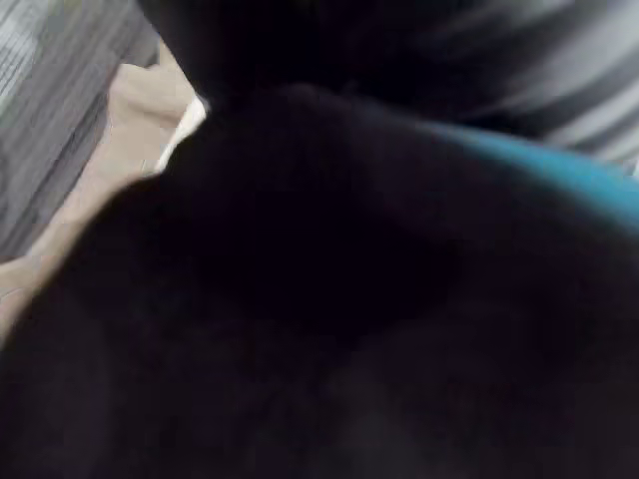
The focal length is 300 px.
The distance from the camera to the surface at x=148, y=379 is 0.036 m.
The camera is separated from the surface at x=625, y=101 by 0.068 m.
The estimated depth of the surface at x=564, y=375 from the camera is 0.034 m.
